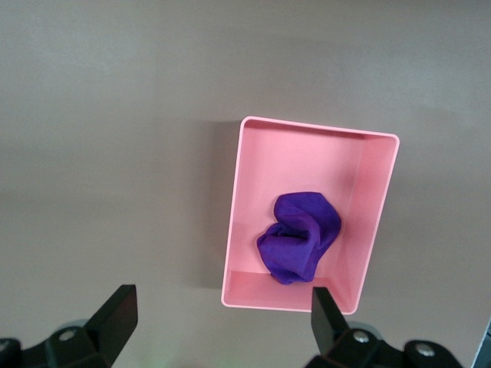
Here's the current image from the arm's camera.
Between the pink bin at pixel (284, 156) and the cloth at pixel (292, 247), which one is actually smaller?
the cloth
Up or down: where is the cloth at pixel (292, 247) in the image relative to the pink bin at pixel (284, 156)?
down
